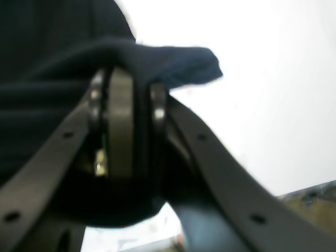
| lens-to-spot at pixel [157, 17] distance | 334 mm |
| camera-to-spot at pixel [319, 91] distance | 429 mm |
| distance camera to the spot at pixel [262, 137] | 396 mm |
| measured depth of the spot at pixel [332, 40] | 433 mm |
| depth reading for the spot at pixel [267, 98] | 396 mm |
| the spot at pixel [319, 91] → the spot at pixel [266, 158] length | 126 mm |
